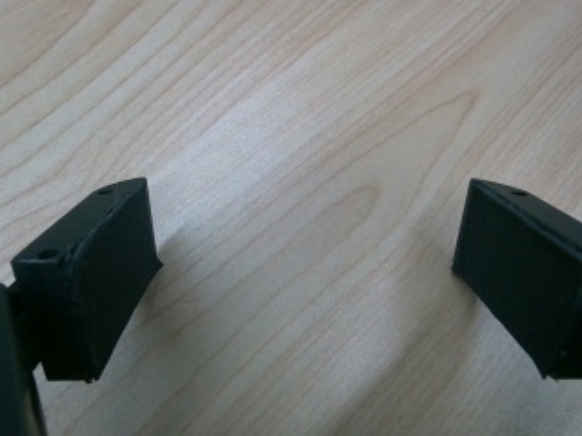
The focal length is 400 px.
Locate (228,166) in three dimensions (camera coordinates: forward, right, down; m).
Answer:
(0.112, -0.018, -0.015)

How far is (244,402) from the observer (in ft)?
0.290

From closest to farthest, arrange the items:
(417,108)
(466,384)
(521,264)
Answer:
(521,264) → (466,384) → (417,108)

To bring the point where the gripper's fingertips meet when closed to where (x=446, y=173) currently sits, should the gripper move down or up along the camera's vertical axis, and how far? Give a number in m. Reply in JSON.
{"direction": "up", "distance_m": 0.019}

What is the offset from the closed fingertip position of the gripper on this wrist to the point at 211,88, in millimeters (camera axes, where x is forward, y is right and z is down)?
(10, -32, -47)

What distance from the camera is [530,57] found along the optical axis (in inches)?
5.24

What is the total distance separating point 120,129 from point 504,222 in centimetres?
10.3

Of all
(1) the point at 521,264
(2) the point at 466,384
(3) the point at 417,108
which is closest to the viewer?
(1) the point at 521,264

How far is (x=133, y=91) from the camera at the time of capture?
12.1 cm

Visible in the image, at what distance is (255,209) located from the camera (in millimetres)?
107

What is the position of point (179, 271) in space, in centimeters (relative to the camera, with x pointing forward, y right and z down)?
(9.9, -2.8, 1.4)

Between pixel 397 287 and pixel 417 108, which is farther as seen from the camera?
pixel 417 108

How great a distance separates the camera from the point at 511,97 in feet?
0.413

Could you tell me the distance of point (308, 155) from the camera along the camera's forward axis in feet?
0.374

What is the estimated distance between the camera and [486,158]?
0.116 metres

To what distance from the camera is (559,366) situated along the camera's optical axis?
6.3 centimetres

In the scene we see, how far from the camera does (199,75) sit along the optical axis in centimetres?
12.4

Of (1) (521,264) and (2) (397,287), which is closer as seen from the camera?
(1) (521,264)

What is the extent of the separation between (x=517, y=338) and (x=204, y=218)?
0.247ft

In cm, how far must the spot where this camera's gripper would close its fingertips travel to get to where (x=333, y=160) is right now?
2.3

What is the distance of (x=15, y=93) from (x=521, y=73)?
0.161 m

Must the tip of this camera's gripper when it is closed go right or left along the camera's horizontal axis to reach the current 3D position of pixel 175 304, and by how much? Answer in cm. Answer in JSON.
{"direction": "left", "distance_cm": 3.6}

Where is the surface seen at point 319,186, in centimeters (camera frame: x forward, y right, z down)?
(11.0, 0.8, -0.9)

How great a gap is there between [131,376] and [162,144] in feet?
0.207

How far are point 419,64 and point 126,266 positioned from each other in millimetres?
109

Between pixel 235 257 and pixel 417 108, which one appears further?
pixel 417 108

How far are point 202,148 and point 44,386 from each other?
7.1cm
